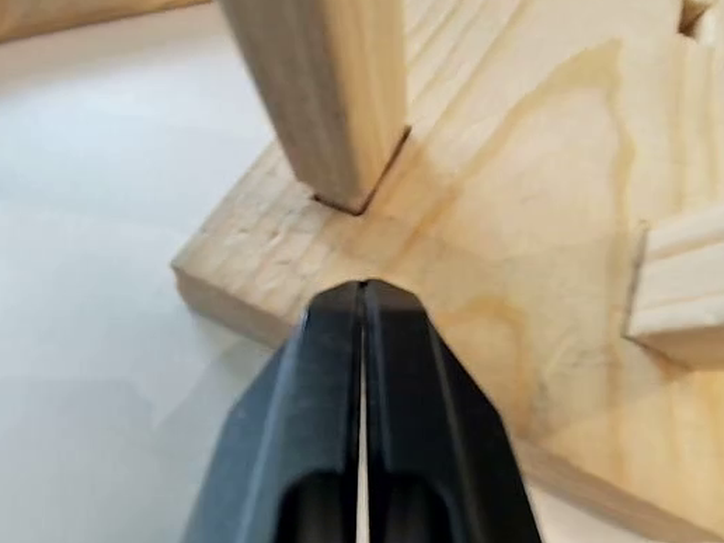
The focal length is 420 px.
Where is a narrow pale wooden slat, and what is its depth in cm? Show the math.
Pixel: (714, 291)
Endpoints: (711, 206), (711, 368)
Apparent span = 368 - 206 = 162 px
Actual span ~ 3.6 cm
Distance from the camera = focal length * actual span / apparent span = 420 * 3.6 / 162 = 9.3 cm
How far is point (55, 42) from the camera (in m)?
0.156
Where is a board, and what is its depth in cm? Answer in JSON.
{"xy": [580, 63], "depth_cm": 14.6}
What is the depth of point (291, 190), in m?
0.116
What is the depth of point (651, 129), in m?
0.136
